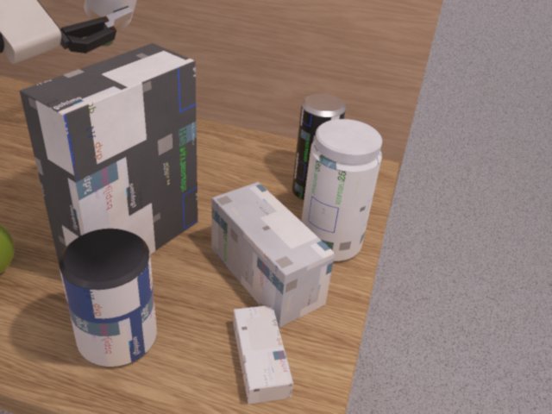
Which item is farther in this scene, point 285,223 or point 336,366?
point 285,223

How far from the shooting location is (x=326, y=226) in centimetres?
61.4

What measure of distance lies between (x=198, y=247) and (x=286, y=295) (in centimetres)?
15.3

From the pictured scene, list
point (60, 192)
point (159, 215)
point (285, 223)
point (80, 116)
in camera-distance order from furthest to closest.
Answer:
point (159, 215) → point (285, 223) → point (60, 192) → point (80, 116)

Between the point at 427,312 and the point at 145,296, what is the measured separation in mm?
1311

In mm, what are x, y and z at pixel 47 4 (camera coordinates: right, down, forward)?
(-479, -423, 1182)

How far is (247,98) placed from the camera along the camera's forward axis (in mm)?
1178

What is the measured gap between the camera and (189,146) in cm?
60.8

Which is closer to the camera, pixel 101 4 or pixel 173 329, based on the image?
pixel 173 329

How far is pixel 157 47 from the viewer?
1.891ft

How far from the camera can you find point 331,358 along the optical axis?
543 mm

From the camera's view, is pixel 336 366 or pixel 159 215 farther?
pixel 159 215

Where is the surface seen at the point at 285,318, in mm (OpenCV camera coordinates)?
(9, 111, 564)

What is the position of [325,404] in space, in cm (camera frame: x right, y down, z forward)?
(4.4, 17.6, 50.4)

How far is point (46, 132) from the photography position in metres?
0.490

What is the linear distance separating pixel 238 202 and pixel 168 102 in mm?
127

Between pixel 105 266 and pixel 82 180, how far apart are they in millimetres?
90

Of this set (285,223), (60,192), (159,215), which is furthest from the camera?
(159,215)

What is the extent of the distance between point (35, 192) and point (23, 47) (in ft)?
0.603

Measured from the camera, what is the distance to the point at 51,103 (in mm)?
470

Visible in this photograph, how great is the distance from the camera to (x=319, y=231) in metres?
0.623

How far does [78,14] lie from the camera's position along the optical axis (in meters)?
1.174

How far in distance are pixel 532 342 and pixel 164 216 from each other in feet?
4.384
